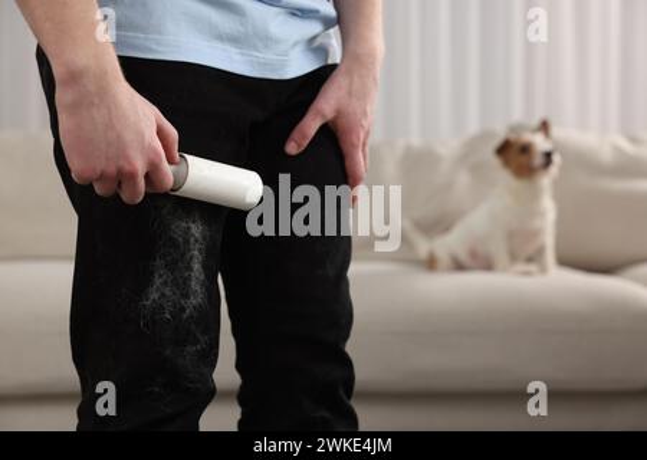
What depth would a depth sensor at the camera report for the black pants? Answer in feet.
Approximately 4.9 ft
What is the distance between the camera and the white adhesive roller at (x=216, y=183)? Answer in feet.
Approximately 4.8 ft
Could you tell me how long the white adhesive roller at (x=216, y=183) is in the real world? Answer in feet.
Approximately 0.3 ft
Would the black pants go between two walls 2 ft apart? (Y/N)
Y
distance from the brown and white dog at (x=505, y=216) to the white adhesive roller at (x=216, y=183)? Answer in feet.
Approximately 7.0 ft
Need depth of the brown and white dog at (x=505, y=216) from the camera. Answer in feet.
Approximately 11.5 ft
